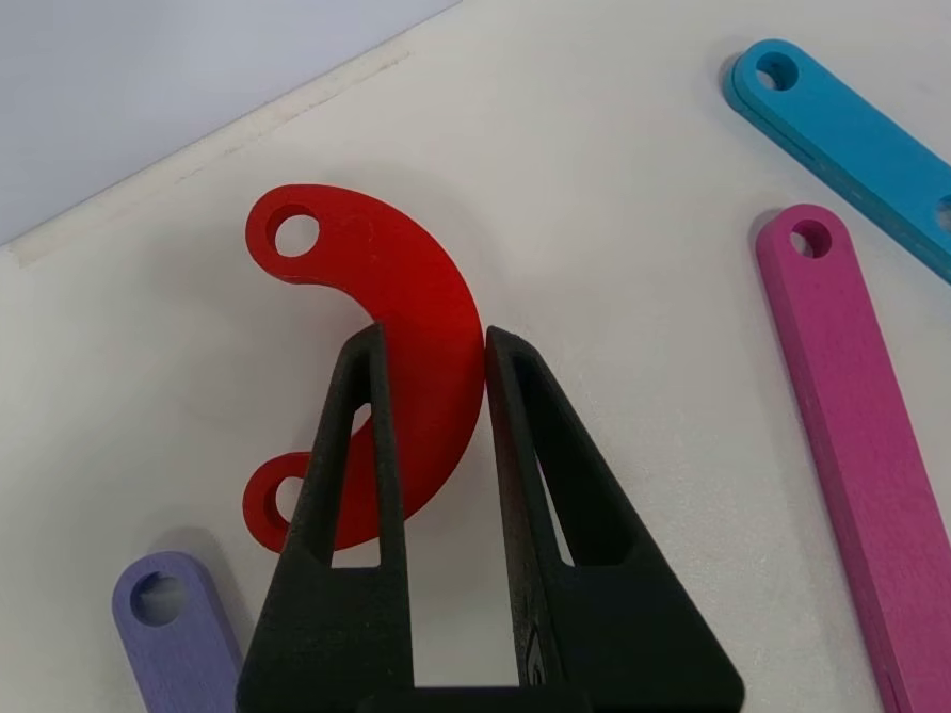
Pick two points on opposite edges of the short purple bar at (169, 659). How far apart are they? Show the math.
Physical size ≈ 2.0 cm
Opposite edges: (132, 673), (236, 636)
Apparent size = √((236 - 132)² + (673 - 636)²) = 110 px
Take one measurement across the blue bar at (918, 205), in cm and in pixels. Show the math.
Physical size ≈ 2.0 cm
Opposite edges: (892, 238), (950, 165)
Apparent size = √((950 - 892)² + (238 - 165)²) = 93 px
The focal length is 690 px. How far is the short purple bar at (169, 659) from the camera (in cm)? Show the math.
Depth = focal length × physical size / apparent size = 690 × 2.0 / 110 = 12.5 cm
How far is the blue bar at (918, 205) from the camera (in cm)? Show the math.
Depth = focal length × physical size / apparent size = 690 × 2.0 / 93 = 14.8 cm
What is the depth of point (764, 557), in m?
0.140
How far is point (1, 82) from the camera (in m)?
0.162
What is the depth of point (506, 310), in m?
0.152
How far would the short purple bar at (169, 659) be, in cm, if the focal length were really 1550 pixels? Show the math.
Depth = focal length × physical size / apparent size = 1550 × 2.0 / 110 = 28.2 cm
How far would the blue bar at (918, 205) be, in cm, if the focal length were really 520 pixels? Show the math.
Depth = focal length × physical size / apparent size = 520 × 2.0 / 93 = 11.2 cm
